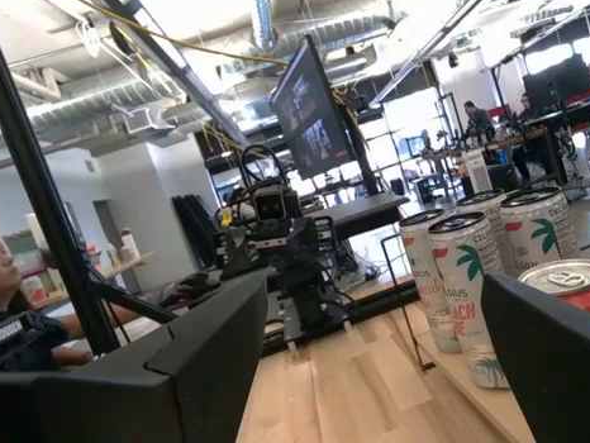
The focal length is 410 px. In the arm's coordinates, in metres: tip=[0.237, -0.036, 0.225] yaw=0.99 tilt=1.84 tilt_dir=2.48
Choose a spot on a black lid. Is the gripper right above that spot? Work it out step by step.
Black lid: at (458, 222)
Going straight down, the gripper lands: below the image
Gap right in the image ≈ 0.087 m
Gap up in the image ≈ 0.269 m
Image right, in the arm's axes = (cos(yaw), sin(yaw)) = (cos(0.99), sin(0.99)) = (0.549, 0.836)
Image up, in the arm's axes = (-sin(yaw), cos(yaw)) = (-0.836, 0.549)
Move = gap right × image right + gap up × image up = 0.087 × (0.549, 0.836) + 0.269 × (-0.836, 0.549) = (-0.177, 0.220) m
Target = tip + move = (0.237, -0.036) + (-0.177, 0.220) = (0.060, 0.184) m
Length of the move = √((-0.177)² + 0.220²) = 0.282 m
Lined up (within 0.02 m)? 0.282 ≥ 0.02, so no
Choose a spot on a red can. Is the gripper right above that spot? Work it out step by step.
Red can: at (574, 279)
Going straight down, the gripper lands: below the image
Gap right in the image ≈ 0.119 m
Gap up in the image ≈ 0.147 m
Image right, in the arm's axes = (cos(yaw), sin(yaw)) = (cos(0.99), sin(0.99)) = (0.549, 0.836)
Image up, in the arm's axes = (-sin(yaw), cos(yaw)) = (-0.836, 0.549)
Move = gap right × image right + gap up × image up = 0.119 × (0.549, 0.836) + 0.147 × (-0.836, 0.549) = (-0.058, 0.180) m
Target = tip + move = (0.237, -0.036) + (-0.058, 0.180) = (0.179, 0.144) m
Length of the move = √((-0.058)² + 0.180²) = 0.189 m
Lined up (within 0.02 m)? 0.189 ≥ 0.02, so no
